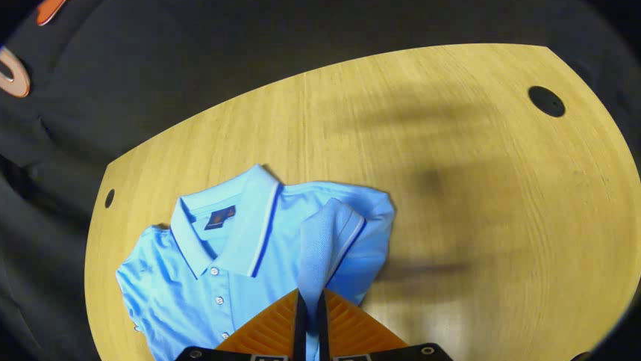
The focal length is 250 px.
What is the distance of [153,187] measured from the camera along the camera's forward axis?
345mm

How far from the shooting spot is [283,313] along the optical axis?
0.339 feet

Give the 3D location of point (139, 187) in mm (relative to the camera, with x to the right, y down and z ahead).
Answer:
(-347, 12, 368)

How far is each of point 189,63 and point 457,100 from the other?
33.8 cm

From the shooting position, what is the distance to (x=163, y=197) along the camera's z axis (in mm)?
322

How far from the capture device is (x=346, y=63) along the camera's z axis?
0.302 metres

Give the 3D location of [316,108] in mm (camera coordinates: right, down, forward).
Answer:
(-5, -101, 283)

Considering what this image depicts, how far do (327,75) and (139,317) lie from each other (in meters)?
0.481

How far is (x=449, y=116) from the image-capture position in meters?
0.213

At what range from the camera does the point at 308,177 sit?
0.242 meters

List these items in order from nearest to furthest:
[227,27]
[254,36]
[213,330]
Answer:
[213,330] < [227,27] < [254,36]

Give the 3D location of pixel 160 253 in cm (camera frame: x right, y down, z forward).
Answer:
(-21.1, 10.9, 25.2)

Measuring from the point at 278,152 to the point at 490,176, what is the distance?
22.3cm

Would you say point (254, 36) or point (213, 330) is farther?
point (254, 36)

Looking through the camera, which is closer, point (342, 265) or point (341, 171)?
point (342, 265)

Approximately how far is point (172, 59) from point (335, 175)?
27.8 centimetres

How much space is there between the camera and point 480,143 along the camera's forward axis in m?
0.190

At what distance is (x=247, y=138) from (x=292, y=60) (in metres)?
0.137

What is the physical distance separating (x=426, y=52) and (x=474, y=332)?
1.180 ft

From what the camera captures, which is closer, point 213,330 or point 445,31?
point 213,330

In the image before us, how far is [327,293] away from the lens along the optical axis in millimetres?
126

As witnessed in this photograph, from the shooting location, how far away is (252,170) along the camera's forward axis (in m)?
0.260

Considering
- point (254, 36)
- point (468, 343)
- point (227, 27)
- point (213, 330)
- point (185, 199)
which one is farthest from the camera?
point (185, 199)
